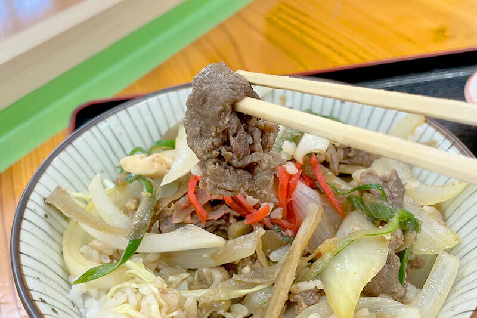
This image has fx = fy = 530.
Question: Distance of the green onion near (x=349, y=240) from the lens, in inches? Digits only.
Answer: 7.3

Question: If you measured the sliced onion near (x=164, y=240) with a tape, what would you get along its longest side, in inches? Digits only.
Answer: 2.1

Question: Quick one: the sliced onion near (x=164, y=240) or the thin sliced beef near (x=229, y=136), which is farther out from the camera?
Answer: sliced onion

